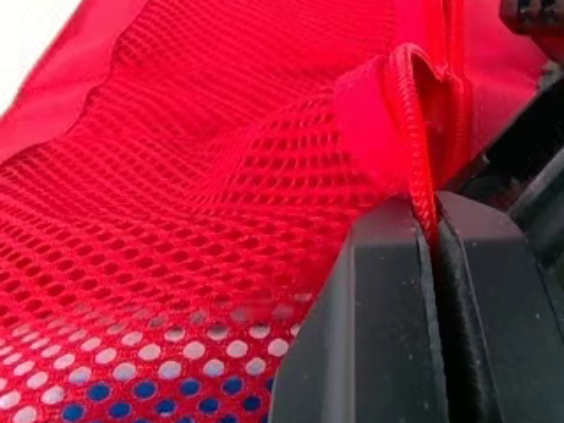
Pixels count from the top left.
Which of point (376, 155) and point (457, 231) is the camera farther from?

point (376, 155)

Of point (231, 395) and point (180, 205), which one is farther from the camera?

point (180, 205)

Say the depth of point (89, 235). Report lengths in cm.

14.3

